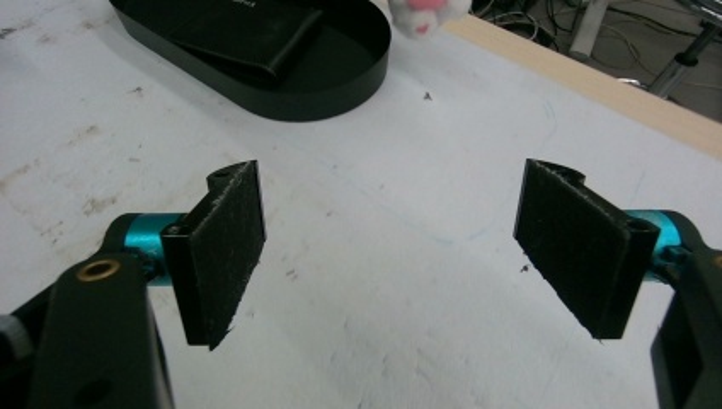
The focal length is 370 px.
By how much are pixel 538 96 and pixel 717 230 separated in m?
0.16

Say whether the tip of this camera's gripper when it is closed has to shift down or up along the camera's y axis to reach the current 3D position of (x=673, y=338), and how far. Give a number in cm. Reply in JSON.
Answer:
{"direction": "down", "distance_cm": 1.8}

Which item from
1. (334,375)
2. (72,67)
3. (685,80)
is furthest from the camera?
(685,80)

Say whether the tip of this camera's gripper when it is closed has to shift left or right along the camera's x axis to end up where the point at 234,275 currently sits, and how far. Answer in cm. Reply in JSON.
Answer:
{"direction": "left", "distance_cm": 4.0}

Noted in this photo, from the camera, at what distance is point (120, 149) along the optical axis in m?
0.28

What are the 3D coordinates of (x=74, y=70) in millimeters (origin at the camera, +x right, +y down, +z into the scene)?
(-252, -117, 324)

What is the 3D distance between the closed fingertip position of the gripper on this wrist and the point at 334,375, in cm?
12.0

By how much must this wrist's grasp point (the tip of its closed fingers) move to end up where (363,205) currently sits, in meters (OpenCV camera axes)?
(-0.007, -0.006, 0.140)

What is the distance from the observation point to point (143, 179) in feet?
0.86

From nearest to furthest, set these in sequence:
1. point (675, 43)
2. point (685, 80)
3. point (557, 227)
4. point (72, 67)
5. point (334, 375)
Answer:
point (557, 227)
point (334, 375)
point (72, 67)
point (685, 80)
point (675, 43)

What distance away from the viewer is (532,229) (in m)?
0.11

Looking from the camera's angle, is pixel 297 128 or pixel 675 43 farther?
pixel 675 43

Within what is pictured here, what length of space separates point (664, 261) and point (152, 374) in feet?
0.32

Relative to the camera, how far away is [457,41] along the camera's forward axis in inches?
14.09

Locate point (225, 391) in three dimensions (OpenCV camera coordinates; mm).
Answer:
(-70, 97, 190)

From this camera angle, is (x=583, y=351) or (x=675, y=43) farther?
(x=675, y=43)

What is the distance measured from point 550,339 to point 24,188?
1.167ft

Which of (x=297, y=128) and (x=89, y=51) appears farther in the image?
(x=89, y=51)

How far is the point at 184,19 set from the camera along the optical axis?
365mm

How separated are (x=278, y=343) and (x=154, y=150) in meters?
0.18

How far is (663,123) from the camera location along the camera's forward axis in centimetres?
30.2

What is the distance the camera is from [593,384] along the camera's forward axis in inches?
7.69

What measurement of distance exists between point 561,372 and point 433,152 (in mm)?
162

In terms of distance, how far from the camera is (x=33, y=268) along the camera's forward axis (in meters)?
0.22

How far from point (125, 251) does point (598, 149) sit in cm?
31.7

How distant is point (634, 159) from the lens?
0.28 metres

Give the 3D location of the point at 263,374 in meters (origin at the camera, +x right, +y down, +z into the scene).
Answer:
(-0.051, 0.090, 0.195)
